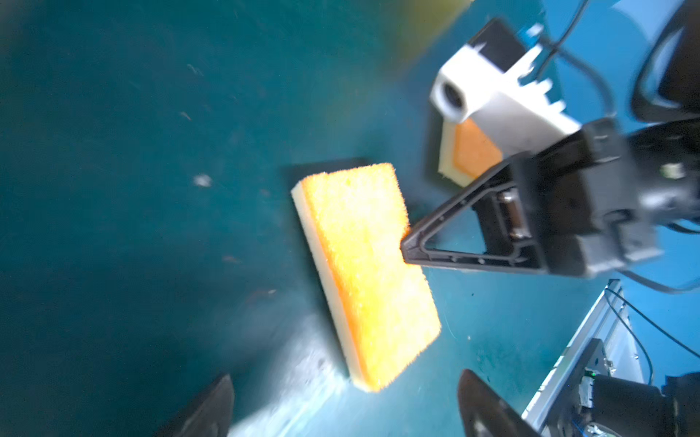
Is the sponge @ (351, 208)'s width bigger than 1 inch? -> Yes.
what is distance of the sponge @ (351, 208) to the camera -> Around 14.6 centimeters.
